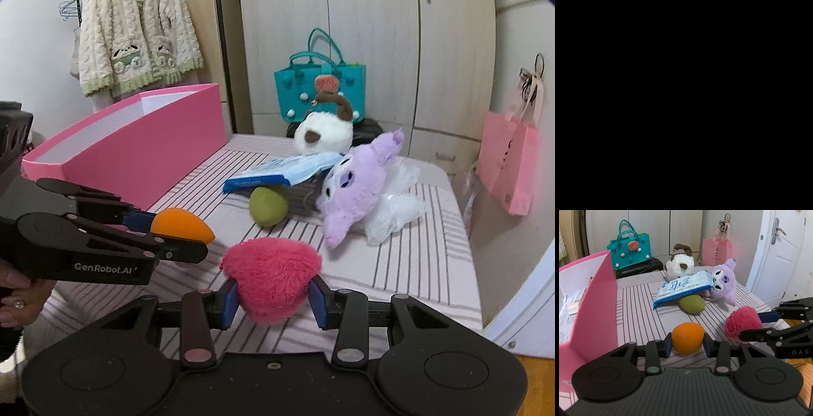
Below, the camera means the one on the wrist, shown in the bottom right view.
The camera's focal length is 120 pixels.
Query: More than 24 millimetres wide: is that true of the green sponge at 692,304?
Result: Yes
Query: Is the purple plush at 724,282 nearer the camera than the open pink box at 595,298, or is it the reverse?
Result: The open pink box
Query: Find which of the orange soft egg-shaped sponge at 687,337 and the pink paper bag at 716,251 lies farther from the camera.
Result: The pink paper bag
